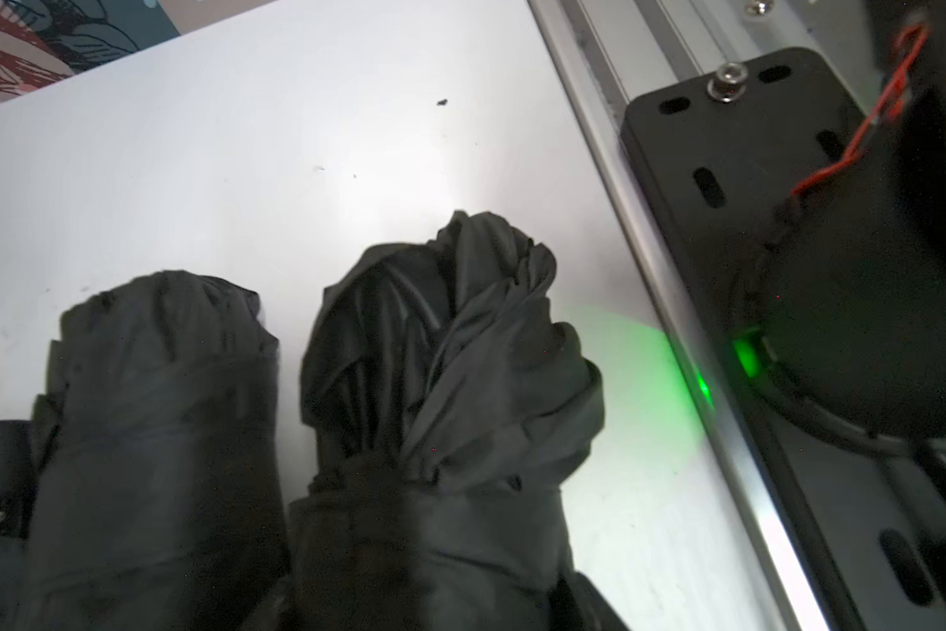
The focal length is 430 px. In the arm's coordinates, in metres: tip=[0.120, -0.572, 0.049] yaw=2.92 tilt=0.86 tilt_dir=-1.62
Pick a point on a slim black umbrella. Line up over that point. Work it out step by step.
Slim black umbrella: at (451, 395)
Going straight down, the gripper lands at: (433, 592)
Offset right in the image: about 0.007 m
Offset up in the image: about 0.035 m
Image right, in the arm's axes = (cos(yaw), sin(yaw)) = (cos(2.92), sin(2.92)) = (-0.976, 0.220)
Image up, in the arm's axes = (-sin(yaw), cos(yaw)) = (-0.220, -0.976)
Move = offset right * image right + offset up * image up = 0.007 * (-0.976, 0.220) + 0.035 * (-0.220, -0.976) = (-0.015, -0.033) m
Goal = tip + move = (0.120, -0.572) + (-0.015, -0.033) = (0.105, -0.605) m
Length of the move = sqrt((-0.015)^2 + (-0.033)^2) = 0.036 m
Already lined up (within 0.02 m)? 0.036 >= 0.02, so no
